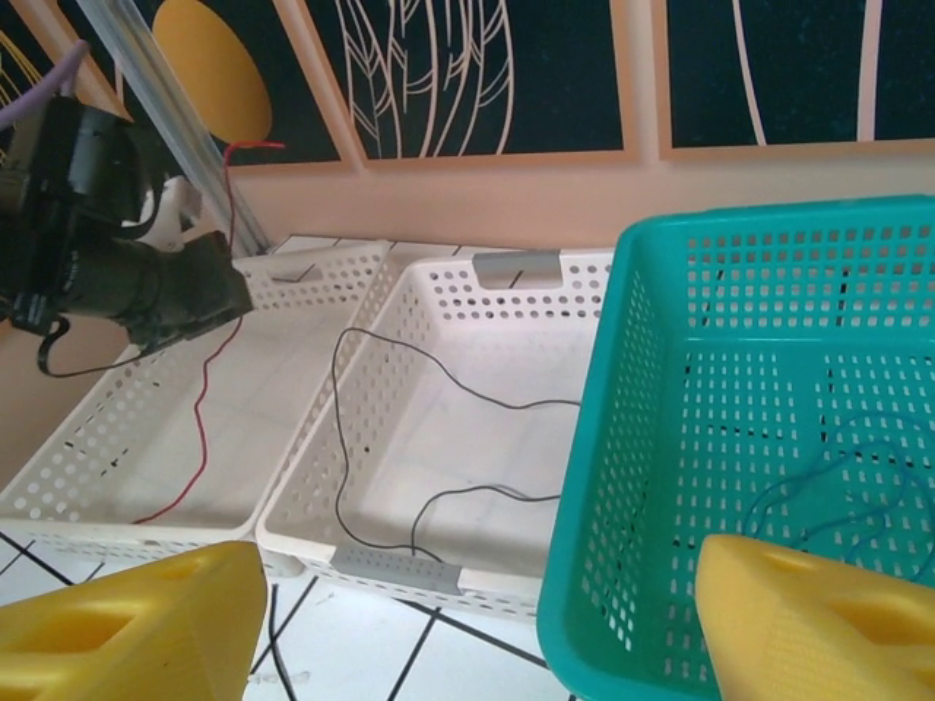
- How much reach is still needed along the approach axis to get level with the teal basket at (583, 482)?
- 16.7 centimeters
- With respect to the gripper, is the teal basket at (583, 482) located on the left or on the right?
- right
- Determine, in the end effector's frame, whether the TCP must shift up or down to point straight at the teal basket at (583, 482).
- down
